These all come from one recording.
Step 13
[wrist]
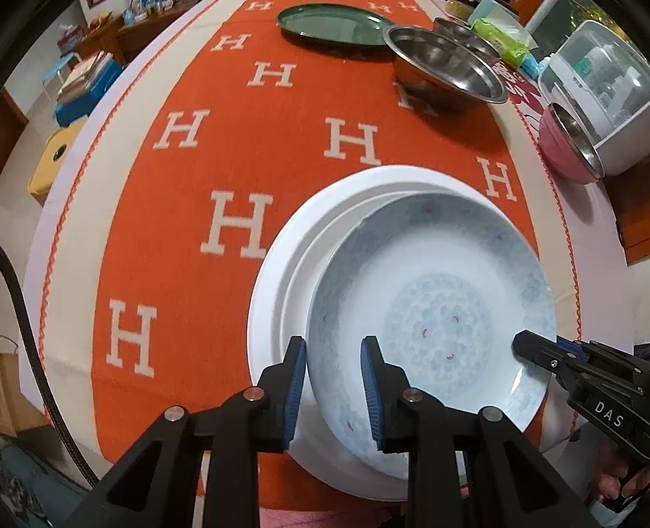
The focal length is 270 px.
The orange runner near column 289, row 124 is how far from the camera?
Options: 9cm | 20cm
20cm
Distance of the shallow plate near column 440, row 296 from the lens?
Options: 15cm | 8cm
15cm
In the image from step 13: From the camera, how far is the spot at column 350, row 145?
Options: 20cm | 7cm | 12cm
20cm
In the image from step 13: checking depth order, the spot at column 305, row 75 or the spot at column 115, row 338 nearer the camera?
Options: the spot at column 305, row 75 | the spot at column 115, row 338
the spot at column 115, row 338
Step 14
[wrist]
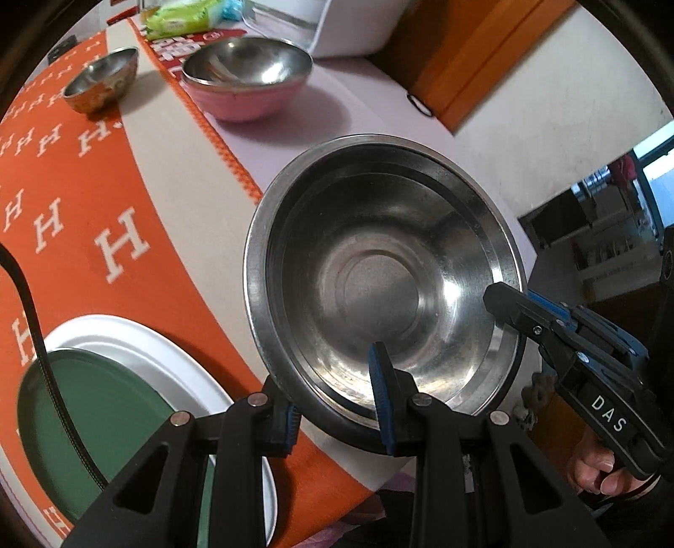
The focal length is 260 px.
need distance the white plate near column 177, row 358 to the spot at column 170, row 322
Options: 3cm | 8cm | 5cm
3cm
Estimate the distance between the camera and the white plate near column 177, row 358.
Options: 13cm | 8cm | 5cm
13cm
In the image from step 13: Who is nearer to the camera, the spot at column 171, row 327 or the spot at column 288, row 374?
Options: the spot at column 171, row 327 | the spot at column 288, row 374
the spot at column 288, row 374
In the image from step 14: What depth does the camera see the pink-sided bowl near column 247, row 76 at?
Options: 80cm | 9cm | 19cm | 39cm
19cm
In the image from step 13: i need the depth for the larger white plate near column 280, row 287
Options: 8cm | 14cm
14cm
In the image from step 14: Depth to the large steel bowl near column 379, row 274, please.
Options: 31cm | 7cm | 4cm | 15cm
15cm
